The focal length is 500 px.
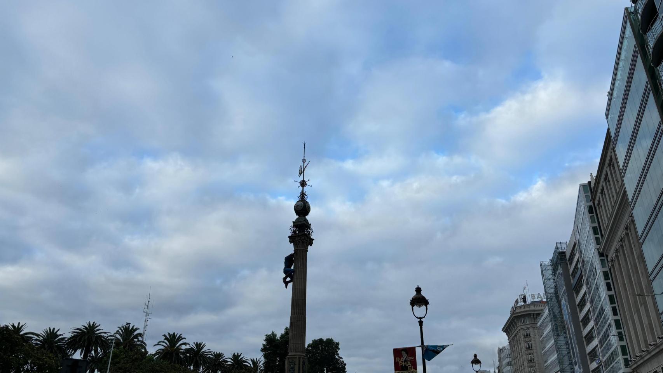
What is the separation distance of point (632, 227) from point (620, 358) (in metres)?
21.3

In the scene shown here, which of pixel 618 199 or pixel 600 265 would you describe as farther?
pixel 600 265

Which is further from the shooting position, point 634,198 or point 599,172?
point 599,172

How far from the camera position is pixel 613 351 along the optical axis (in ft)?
224

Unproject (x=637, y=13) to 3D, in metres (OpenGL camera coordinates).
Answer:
(23.31, 13.14, -38.28)

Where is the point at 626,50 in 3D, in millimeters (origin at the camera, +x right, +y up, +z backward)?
(24383, 11235, -41625)

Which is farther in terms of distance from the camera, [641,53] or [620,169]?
[620,169]

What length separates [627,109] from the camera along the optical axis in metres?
44.2

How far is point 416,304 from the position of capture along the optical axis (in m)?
19.8

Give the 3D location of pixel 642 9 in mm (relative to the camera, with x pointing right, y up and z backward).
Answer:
(22826, 12972, -36875)

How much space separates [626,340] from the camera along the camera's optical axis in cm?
6456

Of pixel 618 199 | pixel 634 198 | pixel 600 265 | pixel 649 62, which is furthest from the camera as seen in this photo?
pixel 600 265

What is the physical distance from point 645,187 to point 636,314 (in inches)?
875

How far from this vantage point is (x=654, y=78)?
37.0 metres

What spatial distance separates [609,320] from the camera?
68000 mm

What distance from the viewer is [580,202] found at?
76.9 m

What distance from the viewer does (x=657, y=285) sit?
45.3 m

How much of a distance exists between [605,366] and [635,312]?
22807 millimetres

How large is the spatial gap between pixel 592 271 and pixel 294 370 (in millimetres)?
46408

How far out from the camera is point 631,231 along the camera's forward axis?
55438mm

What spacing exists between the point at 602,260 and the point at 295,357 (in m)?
43.4

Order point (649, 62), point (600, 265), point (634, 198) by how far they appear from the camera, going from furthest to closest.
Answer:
point (600, 265), point (634, 198), point (649, 62)

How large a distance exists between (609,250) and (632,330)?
34.1 feet
